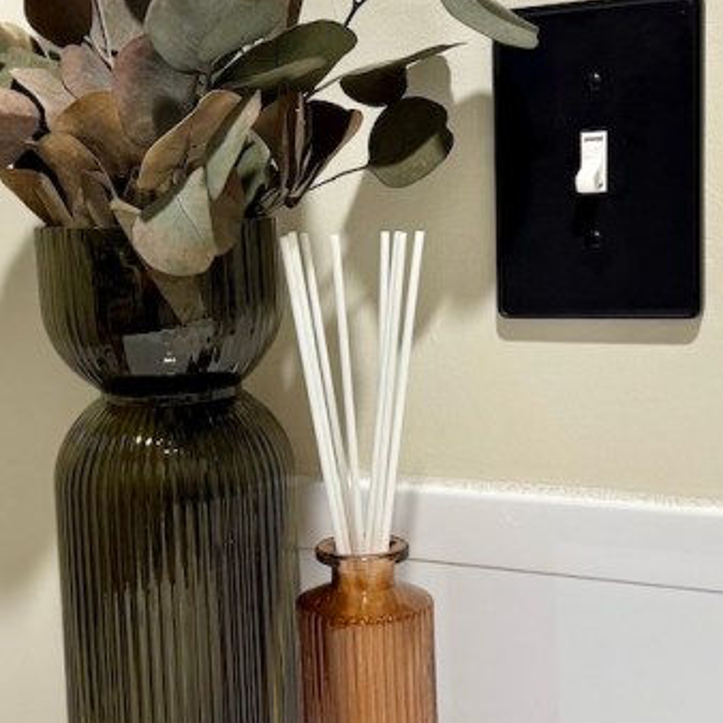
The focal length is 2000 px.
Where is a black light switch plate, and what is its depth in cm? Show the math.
Location: (642, 159)
Opposite edges: (587, 313), (617, 1)
Size in pixels = √((617 - 587)² + (313 - 1)²) = 313 px
Actual size ≈ 11.1 cm
Distance = focal length · actual size / size in pixels = 2000 · 11.1 / 313 = 70.9 cm
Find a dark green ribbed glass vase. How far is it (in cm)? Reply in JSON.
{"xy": [172, 552], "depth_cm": 69.8}
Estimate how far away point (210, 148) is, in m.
0.624
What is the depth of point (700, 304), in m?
0.702
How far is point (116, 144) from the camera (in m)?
0.645
